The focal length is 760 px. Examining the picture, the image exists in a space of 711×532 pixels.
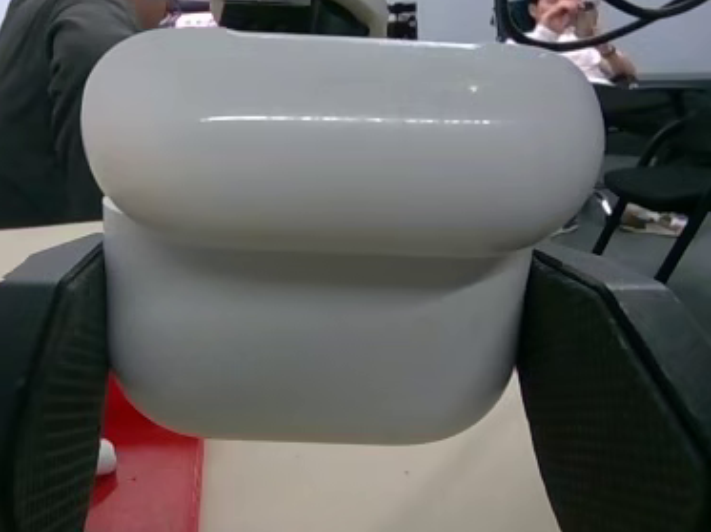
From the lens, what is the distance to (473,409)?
9.3 centimetres

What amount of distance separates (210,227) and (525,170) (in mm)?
32

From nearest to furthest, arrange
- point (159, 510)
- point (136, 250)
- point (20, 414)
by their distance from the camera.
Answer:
point (20, 414), point (136, 250), point (159, 510)

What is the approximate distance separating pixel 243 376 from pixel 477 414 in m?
0.029

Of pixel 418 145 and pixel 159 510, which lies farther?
pixel 159 510

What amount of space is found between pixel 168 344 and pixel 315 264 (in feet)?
0.063

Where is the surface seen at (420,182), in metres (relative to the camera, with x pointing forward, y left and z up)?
(0.076, -0.006, 0.008)

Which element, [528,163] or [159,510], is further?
[159,510]

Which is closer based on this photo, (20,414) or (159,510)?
(20,414)

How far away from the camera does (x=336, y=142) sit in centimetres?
7.5

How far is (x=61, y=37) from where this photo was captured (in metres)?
0.963

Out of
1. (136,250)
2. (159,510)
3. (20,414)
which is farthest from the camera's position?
(159,510)

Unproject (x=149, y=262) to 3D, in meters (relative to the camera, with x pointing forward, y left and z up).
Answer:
(0.083, 0.023, 0.000)

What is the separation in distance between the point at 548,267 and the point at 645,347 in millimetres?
20

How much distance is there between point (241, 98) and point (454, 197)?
24mm

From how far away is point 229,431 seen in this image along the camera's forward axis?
0.092 m

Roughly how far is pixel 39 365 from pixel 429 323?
0.140 ft

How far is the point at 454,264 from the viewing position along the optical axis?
0.085m

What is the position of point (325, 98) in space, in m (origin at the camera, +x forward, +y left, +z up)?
(0.076, 0.003, 0.017)

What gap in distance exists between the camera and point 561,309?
8.6 cm

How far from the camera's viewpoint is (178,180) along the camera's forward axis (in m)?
0.074

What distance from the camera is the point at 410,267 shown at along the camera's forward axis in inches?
3.33

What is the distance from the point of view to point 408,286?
85mm
